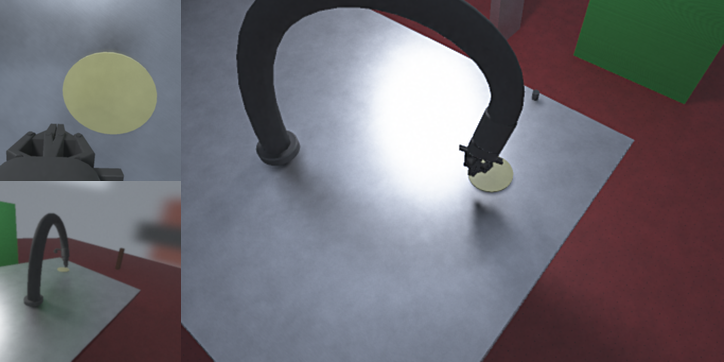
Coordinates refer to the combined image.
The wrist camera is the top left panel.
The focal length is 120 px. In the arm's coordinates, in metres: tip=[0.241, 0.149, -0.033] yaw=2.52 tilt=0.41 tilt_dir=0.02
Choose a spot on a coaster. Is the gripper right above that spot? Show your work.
Coaster: at (109, 93)
Going straight down, the gripper lands at: (69, 111)
Error right in the image ≈ 0.044 m
Error up in the image ≈ 0.040 m
Image right, in the arm's axes = (cos(yaw), sin(yaw)) = (cos(2.52), sin(2.52)) = (-0.813, 0.582)
Image up, in the arm's axes = (-sin(yaw), cos(yaw)) = (-0.582, -0.813)
Move = error right × image right + error up × image up = 0.044 × (-0.813, 0.582) + 0.040 × (-0.582, -0.813) = (-0.059, -0.007) m
Goal = tip + move = (0.241, 0.149) + (-0.059, -0.007) = (0.182, 0.142) m
Length of the move = √((-0.059)² + (-0.007)²) = 0.059 m
Lined up (within 0.02 m)? 0.059 ≥ 0.02, so no
